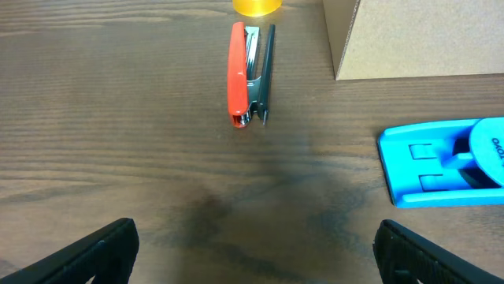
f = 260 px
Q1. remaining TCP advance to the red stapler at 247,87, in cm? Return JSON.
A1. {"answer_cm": 12.8}

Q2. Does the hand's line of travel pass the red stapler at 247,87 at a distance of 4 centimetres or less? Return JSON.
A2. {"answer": true}

